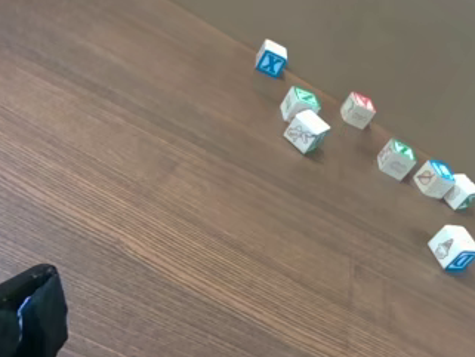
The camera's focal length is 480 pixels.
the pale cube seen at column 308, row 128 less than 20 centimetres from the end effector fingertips Nope
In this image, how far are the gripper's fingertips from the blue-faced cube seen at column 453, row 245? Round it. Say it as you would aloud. Thirty-nine centimetres
